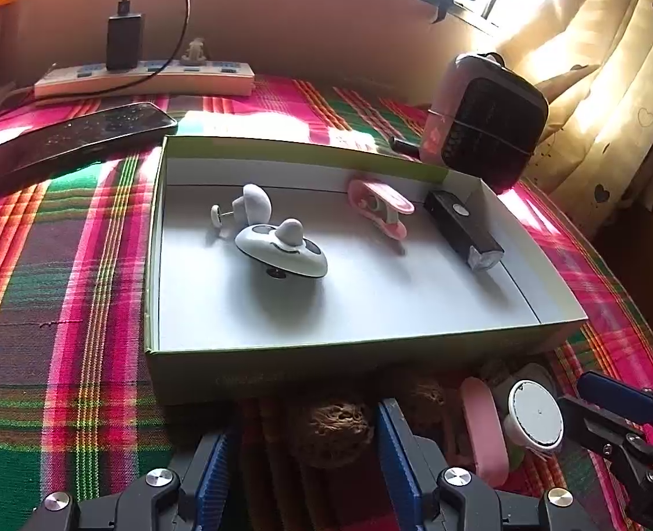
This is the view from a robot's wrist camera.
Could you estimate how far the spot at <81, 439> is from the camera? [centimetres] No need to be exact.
9 centimetres

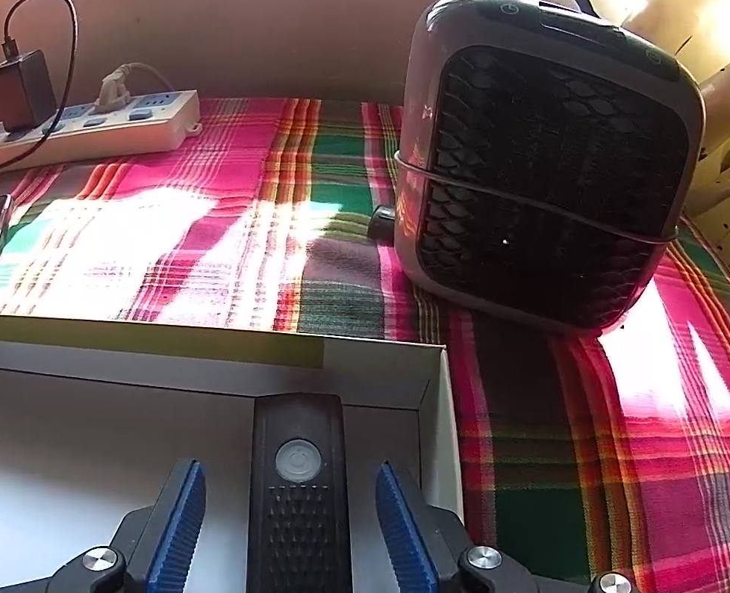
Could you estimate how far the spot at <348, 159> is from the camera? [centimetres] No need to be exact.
31 centimetres

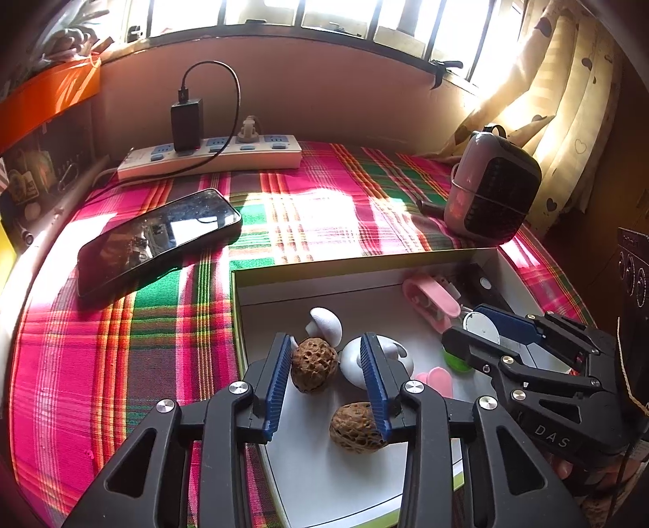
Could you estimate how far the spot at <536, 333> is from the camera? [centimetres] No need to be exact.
13 centimetres

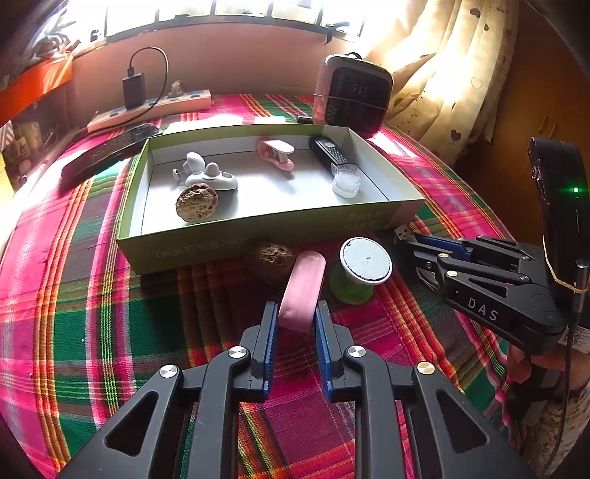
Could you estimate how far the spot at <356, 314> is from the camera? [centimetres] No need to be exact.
14 centimetres

